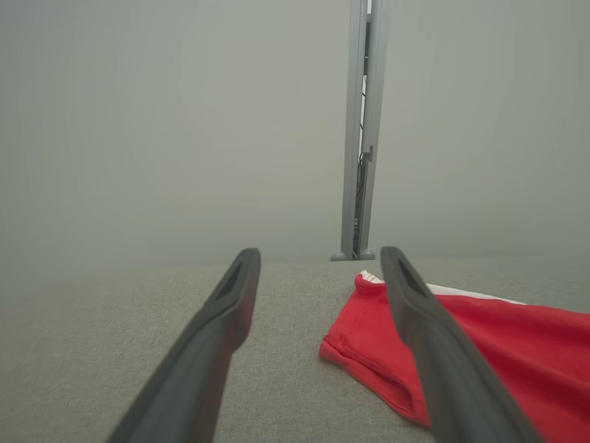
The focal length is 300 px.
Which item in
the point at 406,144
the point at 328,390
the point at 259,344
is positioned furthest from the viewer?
the point at 406,144

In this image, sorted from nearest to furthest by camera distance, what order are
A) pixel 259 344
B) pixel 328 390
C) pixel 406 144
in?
1. pixel 328 390
2. pixel 259 344
3. pixel 406 144

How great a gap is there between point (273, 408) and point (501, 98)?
0.71 m

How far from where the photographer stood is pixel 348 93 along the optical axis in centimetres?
60.7

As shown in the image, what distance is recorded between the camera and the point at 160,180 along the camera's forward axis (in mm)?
681

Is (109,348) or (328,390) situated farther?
(109,348)

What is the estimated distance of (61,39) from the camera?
0.57m

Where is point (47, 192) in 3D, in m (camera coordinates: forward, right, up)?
(0.691, -0.533, 0.063)

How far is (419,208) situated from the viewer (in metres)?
0.71

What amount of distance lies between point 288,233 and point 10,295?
0.72 meters

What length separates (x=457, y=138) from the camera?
63.9 centimetres

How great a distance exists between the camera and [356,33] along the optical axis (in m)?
0.57

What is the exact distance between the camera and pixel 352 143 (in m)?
0.65

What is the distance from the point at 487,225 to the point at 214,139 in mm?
673

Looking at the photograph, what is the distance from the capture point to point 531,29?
1.789ft

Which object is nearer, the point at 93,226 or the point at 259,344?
the point at 259,344

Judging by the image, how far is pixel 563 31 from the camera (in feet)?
1.77

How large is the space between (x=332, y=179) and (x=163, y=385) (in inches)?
25.18

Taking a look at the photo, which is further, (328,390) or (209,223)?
(209,223)

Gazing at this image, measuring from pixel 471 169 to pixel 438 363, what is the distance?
0.72 metres

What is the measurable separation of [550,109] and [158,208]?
2.941ft

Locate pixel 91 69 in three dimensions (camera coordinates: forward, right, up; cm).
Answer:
(59.1, -38.3, 28.8)

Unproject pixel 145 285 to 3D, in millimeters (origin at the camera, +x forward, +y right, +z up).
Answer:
(425, -197, -85)
